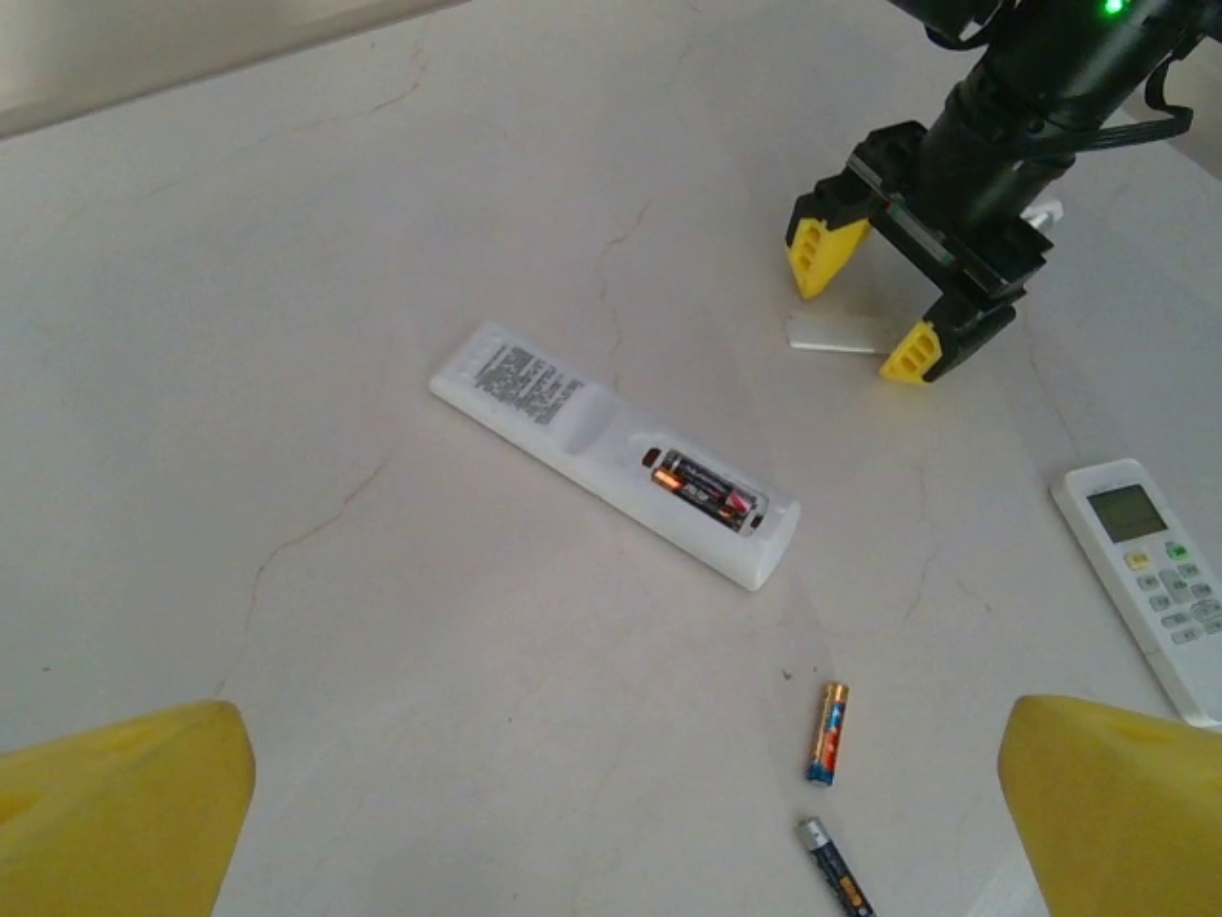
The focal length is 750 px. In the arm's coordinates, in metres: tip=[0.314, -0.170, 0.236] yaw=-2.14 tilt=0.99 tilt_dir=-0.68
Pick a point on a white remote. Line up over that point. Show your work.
White remote: at (732, 520)
Going straight down, the gripper lands at: (531, 848)
Gap right in the image ≈ 0.082 m
Gap up in the image ≈ 0.131 m
Image right, in the arm's axes = (cos(yaw), sin(yaw)) = (cos(-2.14), sin(-2.14)) = (-0.539, -0.842)
Image up, in the arm's axes = (-sin(yaw), cos(yaw)) = (0.842, -0.539)
Move = gap right · image right + gap up · image up = 0.082 · (-0.539, -0.842) + 0.131 · (0.842, -0.539) = (0.066, -0.140) m
New position = tip + move = (0.314, -0.170) + (0.066, -0.140) = (0.380, -0.310) m
Length of the move = √(0.066² + (-0.140)²) = 0.155 m
Already lined up (within 0.02 m)? 0.155 ≥ 0.02, so no
